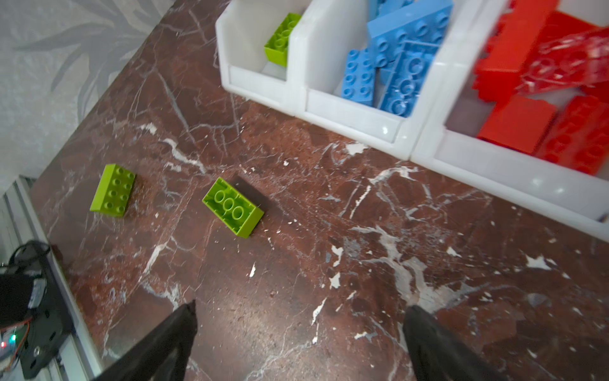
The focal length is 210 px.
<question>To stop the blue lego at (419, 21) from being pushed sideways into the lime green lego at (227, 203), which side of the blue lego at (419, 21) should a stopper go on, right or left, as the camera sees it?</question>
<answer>Left.</answer>
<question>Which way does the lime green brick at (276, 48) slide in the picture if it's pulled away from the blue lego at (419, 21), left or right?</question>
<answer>Left.</answer>
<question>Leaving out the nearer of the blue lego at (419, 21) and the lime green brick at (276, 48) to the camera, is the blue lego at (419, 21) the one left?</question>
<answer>No.</answer>
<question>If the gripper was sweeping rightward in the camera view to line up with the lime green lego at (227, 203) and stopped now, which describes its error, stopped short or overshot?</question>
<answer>Overshot.</answer>
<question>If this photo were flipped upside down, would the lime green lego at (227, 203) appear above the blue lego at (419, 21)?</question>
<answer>Yes.</answer>
